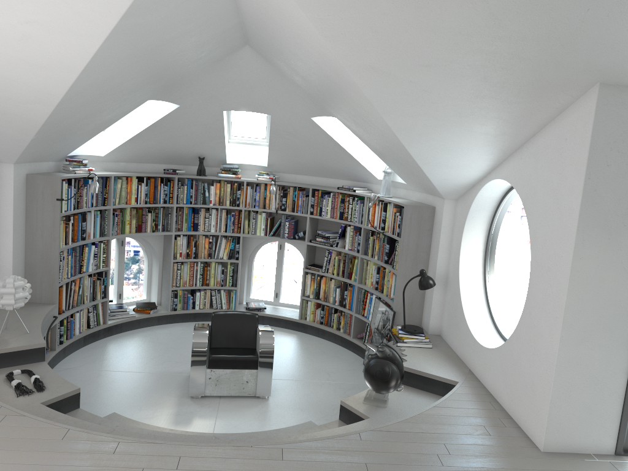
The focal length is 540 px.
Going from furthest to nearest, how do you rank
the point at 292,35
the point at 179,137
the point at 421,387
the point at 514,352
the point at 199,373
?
1. the point at 179,137
2. the point at 199,373
3. the point at 421,387
4. the point at 514,352
5. the point at 292,35

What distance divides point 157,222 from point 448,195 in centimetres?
384

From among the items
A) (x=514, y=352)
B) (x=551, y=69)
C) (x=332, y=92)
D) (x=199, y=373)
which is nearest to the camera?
(x=551, y=69)

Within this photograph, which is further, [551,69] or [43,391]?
[43,391]

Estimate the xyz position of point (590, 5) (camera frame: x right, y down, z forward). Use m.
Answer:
(1.36, -1.06, 2.68)

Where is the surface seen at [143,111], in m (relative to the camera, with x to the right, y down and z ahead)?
(-2.00, -1.26, 6.37)

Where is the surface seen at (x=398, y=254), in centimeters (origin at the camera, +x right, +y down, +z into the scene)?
(95, 39, 607)

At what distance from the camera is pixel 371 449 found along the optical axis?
353 cm

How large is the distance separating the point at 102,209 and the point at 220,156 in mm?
1735

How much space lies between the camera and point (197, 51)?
468 cm

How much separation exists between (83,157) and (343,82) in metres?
3.96

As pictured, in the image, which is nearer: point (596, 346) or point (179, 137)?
point (596, 346)

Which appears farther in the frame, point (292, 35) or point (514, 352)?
point (514, 352)

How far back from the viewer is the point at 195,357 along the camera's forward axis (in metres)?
5.36

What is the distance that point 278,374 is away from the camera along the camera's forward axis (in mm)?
6178

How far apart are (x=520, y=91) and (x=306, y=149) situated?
3859 mm

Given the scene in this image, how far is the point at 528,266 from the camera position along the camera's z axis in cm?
1975

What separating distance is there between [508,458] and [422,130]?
2.36 m

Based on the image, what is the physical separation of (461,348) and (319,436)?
1934 millimetres

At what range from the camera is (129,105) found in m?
5.42

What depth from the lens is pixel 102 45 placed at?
3.25 m

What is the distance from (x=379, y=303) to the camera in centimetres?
645

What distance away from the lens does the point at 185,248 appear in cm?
746
